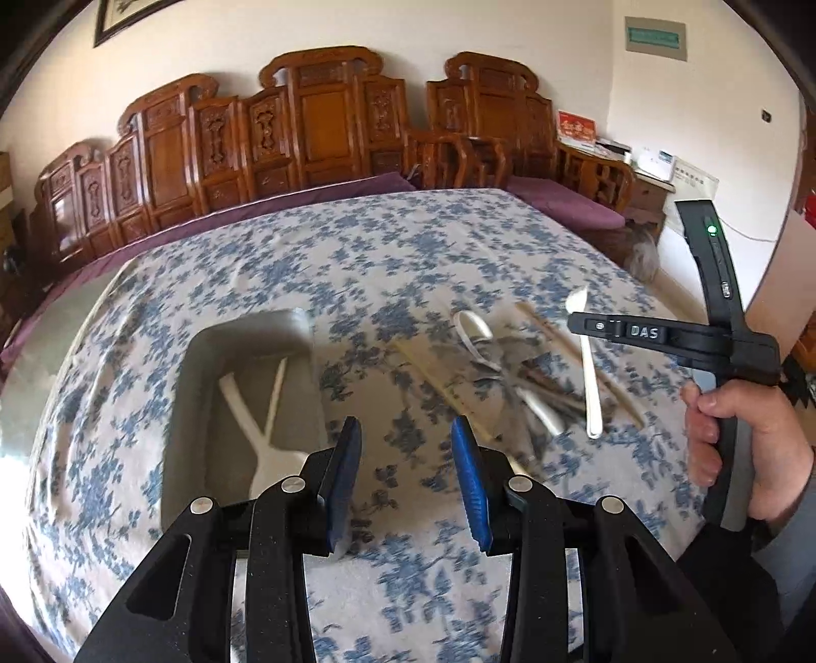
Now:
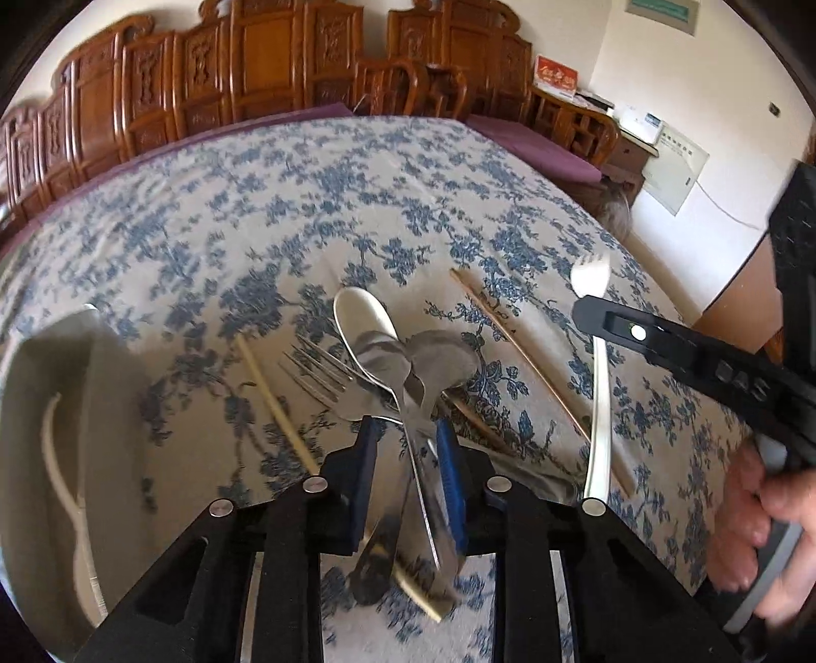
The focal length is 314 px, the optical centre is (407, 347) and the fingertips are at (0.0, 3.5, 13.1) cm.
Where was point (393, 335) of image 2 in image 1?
[490, 337]
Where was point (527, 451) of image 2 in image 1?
[571, 397]
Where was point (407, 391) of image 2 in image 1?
[502, 365]
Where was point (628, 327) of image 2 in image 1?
[595, 325]
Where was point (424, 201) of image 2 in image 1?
[491, 259]
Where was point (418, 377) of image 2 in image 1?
[506, 358]
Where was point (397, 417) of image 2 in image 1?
[500, 378]
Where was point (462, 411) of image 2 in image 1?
[533, 375]
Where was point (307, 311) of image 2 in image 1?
[434, 326]
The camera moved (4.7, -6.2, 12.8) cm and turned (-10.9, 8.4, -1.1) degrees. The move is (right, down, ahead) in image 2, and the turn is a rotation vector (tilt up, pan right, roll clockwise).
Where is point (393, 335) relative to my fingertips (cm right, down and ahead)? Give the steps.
In image 1: (490, 337)
Lens distortion: small
Corrected for the turn = (490, 337) rotated by (10.9, -8.4, 1.1) degrees = (444, 278)
Disparity in y = 278 - 335 = -57 px
Pixels from centre = 278 - 347 = -69 px
Depth = (focal length * move down - pixels from centre * move ahead) / disparity = (314 * (-6.2) - (-69) * 12.8) / (-57) = (-1946.8 - (-883.2)) / (-57) = -1063.6 / (-57) = 18.7 cm
Right of the camera = (x - centre x) * depth / focal length = (393 - 407) * 18.7 / 314 = -0.8 cm
Down from the camera = (y - centre y) * depth / focal length = (335 - 347) * 18.7 / 314 = -0.7 cm
Offset = (right, down, depth) - fingertips = (-0.8, -0.7, 18.7) - (0.0, 3.5, 13.1) = (-0.8, -4.2, 5.6) cm
Between the fingers? no
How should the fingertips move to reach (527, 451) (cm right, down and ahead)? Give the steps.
In image 1: (571, 397)
Lens distortion: noticeable, but triangulation still works here
Corrected for the turn = (571, 397) rotated by (10.9, -8.4, 1.1) degrees = (514, 338)
Disparity in y = 338 - 451 = -113 px
Pixels from centre = 338 - 347 = -9 px
Depth = (focal length * move down - pixels from centre * move ahead) / disparity = (314 * (-6.2) - (-9) * 12.8) / (-113) = (-1946.8 - (-115.2)) / (-113) = -1831.6 / (-113) = 16.2 cm
Right of the camera: about 6.8 cm
Down from the camera: about 5.9 cm
Offset = (right, down, depth) - fingertips = (6.8, 5.9, 16.2) - (0.0, 3.5, 13.1) = (6.8, 2.4, 3.1) cm
Between the fingers? no
